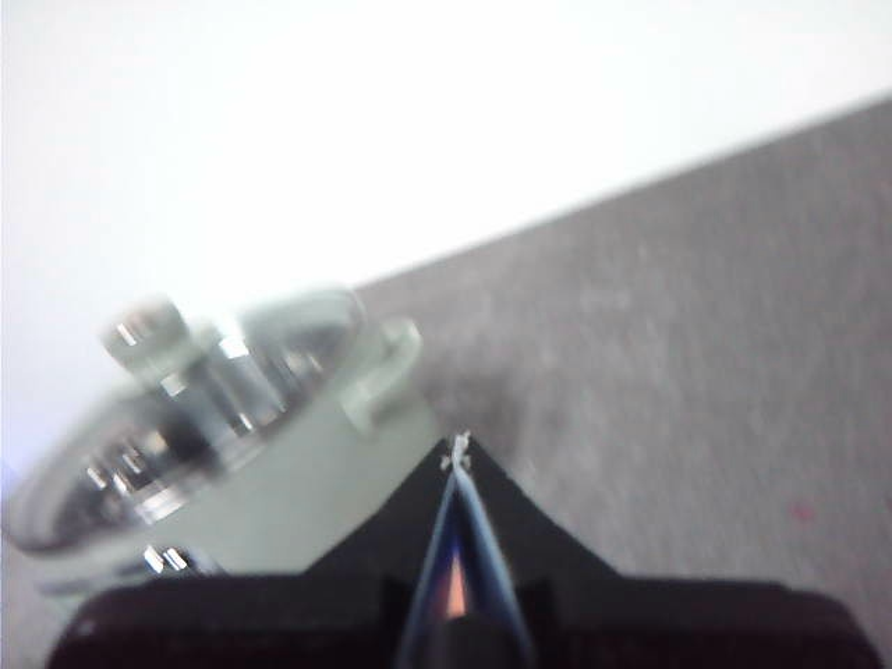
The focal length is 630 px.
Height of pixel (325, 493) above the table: 3.5 in
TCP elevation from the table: 7.3 in
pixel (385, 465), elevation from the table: 2.8 in
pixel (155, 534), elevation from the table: 4.9 in
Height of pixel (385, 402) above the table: 4.2 in
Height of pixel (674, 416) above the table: 0.0 in
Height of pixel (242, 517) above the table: 4.3 in
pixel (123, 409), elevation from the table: 5.0 in
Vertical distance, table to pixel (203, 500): 5.0 in
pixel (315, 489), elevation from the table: 3.7 in
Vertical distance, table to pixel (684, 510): 0.0 in
